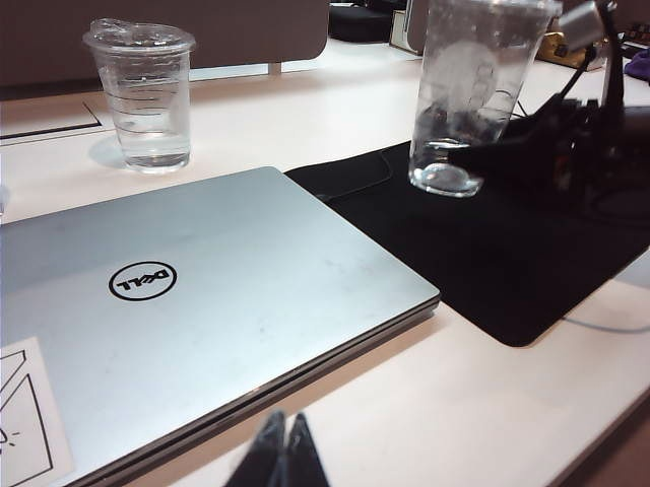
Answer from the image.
Which one is less deep in the scene, the point at (116, 443) or the point at (476, 432)? Use a full sentence.
Of the point at (116, 443) and the point at (476, 432), the shallower in depth is the point at (116, 443).
Which one is less deep in the scene, the point at (512, 275) or the point at (489, 464)? Use a full sentence.
Of the point at (512, 275) and the point at (489, 464), the shallower in depth is the point at (489, 464).
Which one is less deep in the scene, the point at (80, 59) or the point at (67, 397)? Use a full sentence.
Of the point at (80, 59) and the point at (67, 397), the shallower in depth is the point at (67, 397).
What's the range from the camera to the point at (245, 400)? Use a full sentence.
The depth at the point at (245, 400) is 9.3 in.
